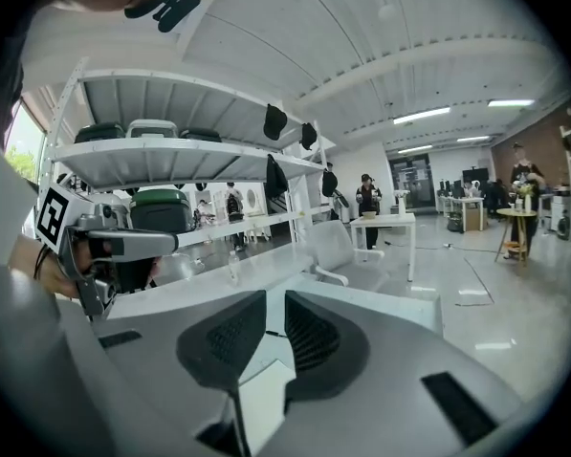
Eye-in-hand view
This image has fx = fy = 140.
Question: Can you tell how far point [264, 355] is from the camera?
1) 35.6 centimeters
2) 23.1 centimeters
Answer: 1) 35.6 centimeters

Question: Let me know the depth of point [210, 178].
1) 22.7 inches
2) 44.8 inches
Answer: 2) 44.8 inches

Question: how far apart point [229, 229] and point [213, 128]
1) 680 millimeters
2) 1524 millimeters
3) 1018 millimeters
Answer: 3) 1018 millimeters

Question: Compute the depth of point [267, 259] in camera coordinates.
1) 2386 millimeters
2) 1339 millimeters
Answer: 2) 1339 millimeters

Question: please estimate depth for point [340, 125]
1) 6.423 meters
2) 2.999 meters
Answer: 2) 2.999 meters

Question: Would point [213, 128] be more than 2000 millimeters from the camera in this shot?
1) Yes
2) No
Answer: 2) No

